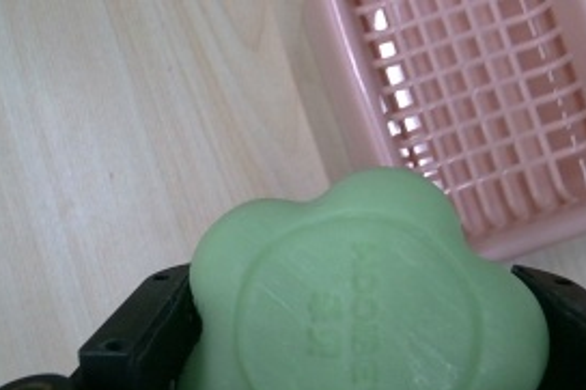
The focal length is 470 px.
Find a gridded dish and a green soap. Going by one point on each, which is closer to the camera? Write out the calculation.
Gridded dish: at (483, 89), depth ≈ 16.0 cm
Green soap: at (373, 350), depth ≈ 6.9 cm
Compare the depths: 6.9 < 16.0
Answer: green soap
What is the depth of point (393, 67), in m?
0.154
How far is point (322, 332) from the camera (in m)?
0.070
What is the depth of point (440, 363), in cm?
6.8
